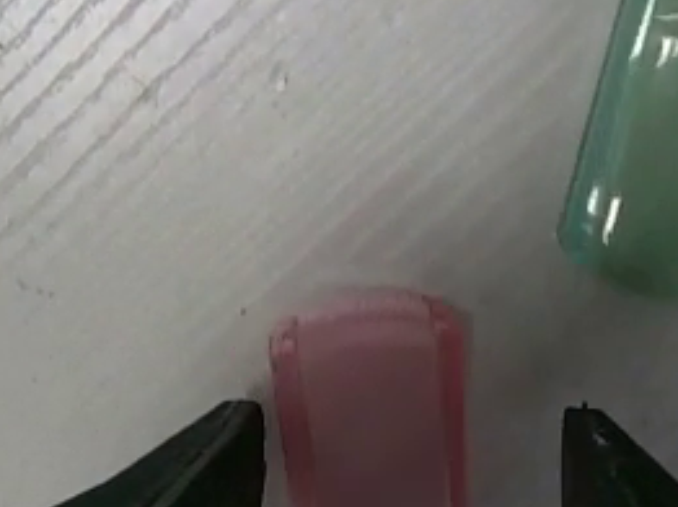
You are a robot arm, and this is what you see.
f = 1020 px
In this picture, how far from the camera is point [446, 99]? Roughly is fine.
About 14 cm.
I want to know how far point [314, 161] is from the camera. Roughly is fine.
About 15 cm.
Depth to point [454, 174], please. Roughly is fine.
About 15 cm.
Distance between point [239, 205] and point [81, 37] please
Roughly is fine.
About 3 cm.
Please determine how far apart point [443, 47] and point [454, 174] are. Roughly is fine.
About 2 cm.
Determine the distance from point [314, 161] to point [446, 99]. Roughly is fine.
About 2 cm.
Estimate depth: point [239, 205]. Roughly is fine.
About 15 cm.
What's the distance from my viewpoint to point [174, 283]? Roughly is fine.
About 15 cm.
